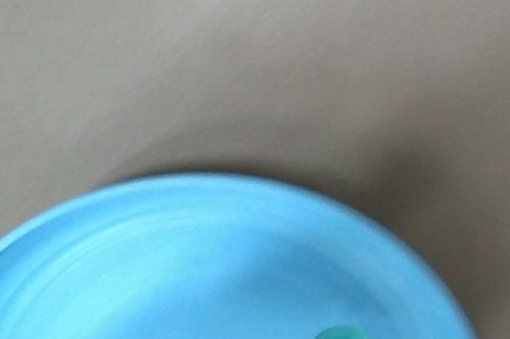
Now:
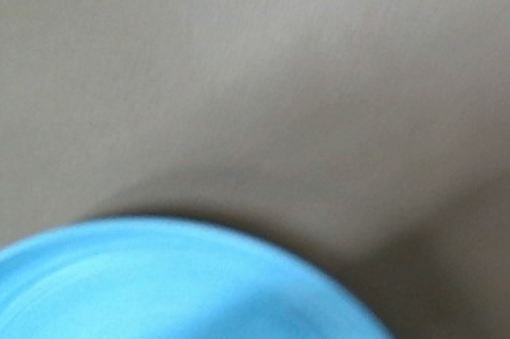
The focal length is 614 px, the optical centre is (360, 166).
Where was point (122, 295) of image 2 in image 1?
[147, 260]
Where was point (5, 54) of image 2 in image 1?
out of view
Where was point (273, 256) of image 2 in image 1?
[303, 197]
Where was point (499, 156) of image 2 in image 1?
[506, 79]
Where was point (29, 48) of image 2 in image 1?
[19, 14]
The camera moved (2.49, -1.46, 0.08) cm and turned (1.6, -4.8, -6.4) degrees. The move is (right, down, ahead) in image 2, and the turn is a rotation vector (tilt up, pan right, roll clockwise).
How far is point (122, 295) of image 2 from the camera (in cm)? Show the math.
Match in image 1: (147, 260)
Lens distortion: small
Without the rotation = (147, 260) rotated by (-1.6, 4.8, 6.4) degrees = (193, 254)
Parallax in x = 193 − 122 = 71 px
Pixels from centre = 193 − 360 = -167 px
Depth = (focal length × move right − pixels from centre × move ahead) ÷ parallax = (614 × 2.49 − (-167) × 0.08) ÷ 71 = (1528.86 − (-13.36)) ÷ 71 = 1542.22 ÷ 71 = 21.7 cm
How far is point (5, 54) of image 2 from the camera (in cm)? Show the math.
Match in image 1: out of view, so can't triangulate
Estimated depth ≈ 20.9 cm
